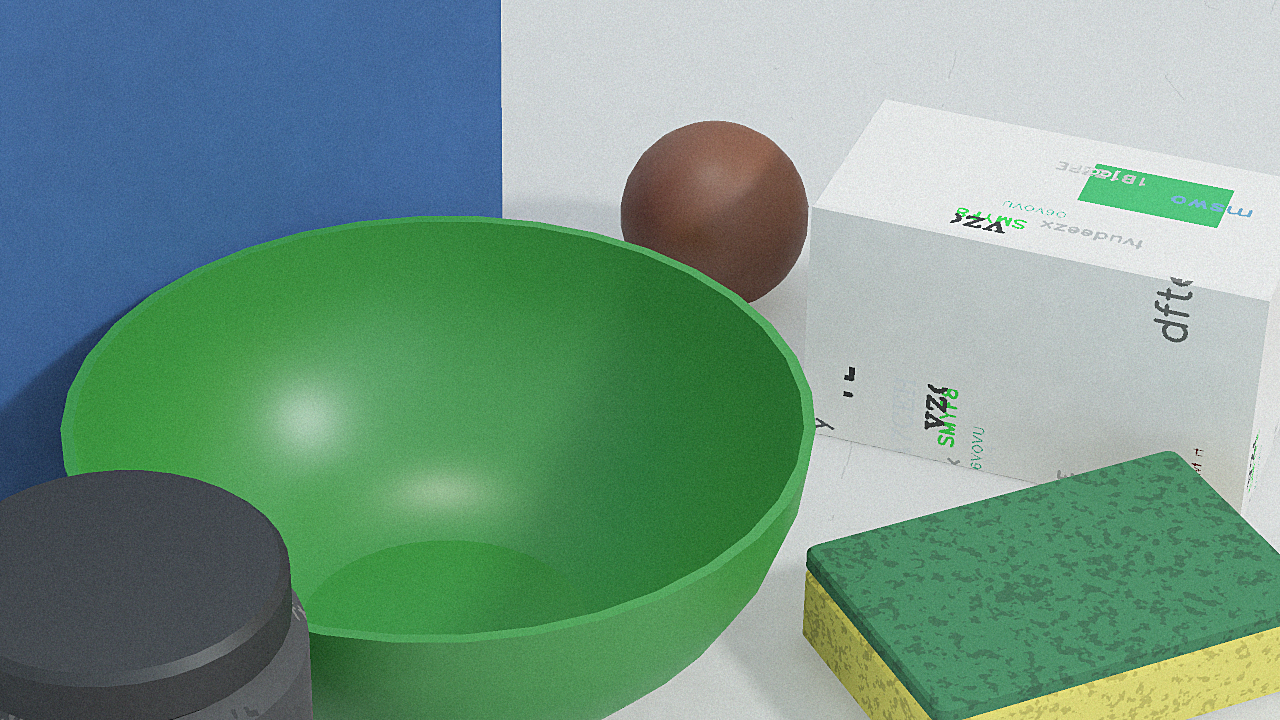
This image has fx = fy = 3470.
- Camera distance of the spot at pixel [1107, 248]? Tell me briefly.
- 941 mm or so.
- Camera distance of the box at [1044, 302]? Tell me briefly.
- 947 mm or so.
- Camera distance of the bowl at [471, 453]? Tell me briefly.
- 961 mm or so.
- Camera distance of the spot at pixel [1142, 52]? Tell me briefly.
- 1195 mm or so.
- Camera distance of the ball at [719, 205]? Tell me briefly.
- 1017 mm or so.
